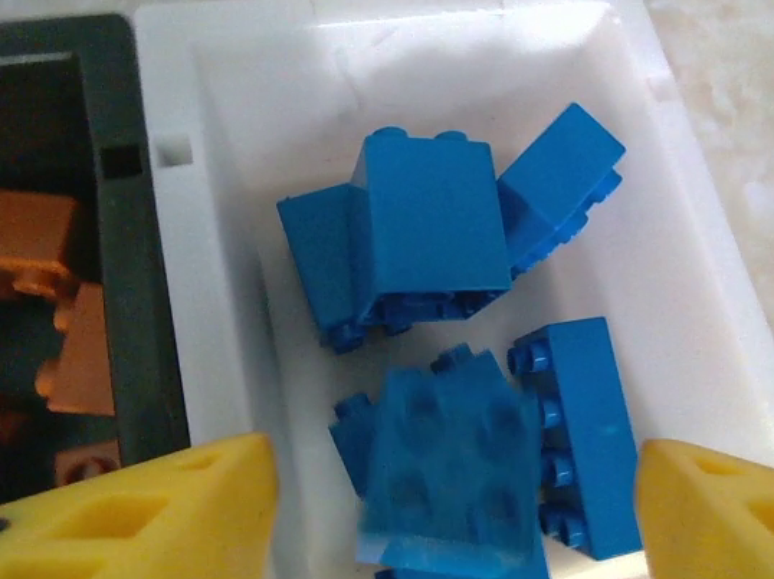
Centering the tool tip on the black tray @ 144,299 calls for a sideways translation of 6 centimeters to the left.
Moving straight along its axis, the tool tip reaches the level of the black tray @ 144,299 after 2 centimeters.
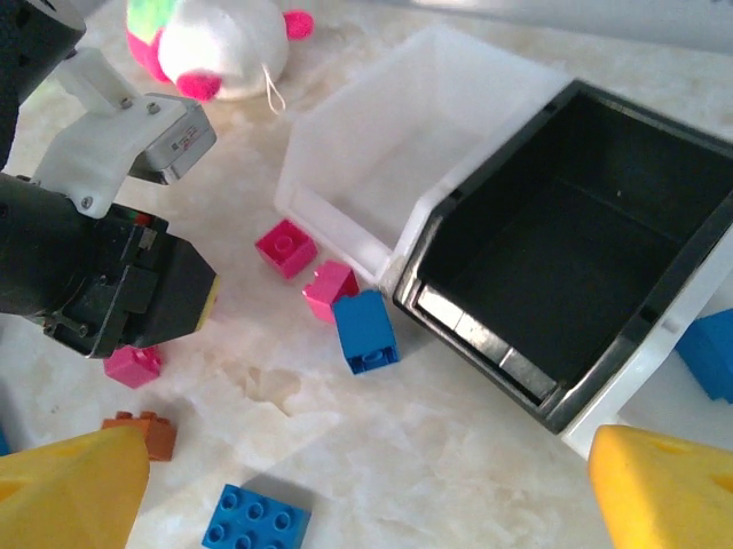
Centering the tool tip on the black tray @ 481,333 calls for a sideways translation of 6 centimeters to the right.
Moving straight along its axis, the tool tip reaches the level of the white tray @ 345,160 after 29 centimeters.
